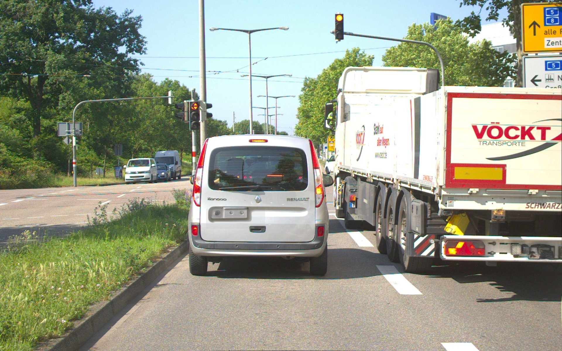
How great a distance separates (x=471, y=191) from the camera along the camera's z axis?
10125 mm

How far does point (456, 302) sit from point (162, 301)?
3.05m

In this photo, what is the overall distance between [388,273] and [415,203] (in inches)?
39.1

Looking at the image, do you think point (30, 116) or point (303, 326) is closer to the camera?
point (303, 326)

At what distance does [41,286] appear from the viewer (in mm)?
8867

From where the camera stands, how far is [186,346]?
26.6 ft

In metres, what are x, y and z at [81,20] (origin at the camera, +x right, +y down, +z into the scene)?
(-15.44, -11.75, 78.41)

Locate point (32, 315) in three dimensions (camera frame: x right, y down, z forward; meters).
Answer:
(-1.90, 1.10, 7.70)

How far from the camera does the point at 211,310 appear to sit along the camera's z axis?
32.6ft

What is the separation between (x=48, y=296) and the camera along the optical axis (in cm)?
877

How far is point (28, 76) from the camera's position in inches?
3094

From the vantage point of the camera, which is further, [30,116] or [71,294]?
[30,116]

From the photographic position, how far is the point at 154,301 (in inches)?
414

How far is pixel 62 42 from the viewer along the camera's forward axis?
78.2 m

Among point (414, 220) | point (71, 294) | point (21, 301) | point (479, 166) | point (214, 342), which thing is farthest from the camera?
point (414, 220)

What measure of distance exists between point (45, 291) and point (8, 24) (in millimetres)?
74764

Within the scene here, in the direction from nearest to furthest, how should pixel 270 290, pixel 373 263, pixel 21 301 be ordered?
1. pixel 21 301
2. pixel 270 290
3. pixel 373 263

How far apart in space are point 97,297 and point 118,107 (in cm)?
6902

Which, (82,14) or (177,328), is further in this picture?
(82,14)

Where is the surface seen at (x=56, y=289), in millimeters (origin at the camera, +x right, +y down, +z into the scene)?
(-2078, 1092, 9374)

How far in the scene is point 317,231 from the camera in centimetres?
1219

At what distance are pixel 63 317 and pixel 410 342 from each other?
9.22 ft

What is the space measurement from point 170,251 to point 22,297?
5.41 metres
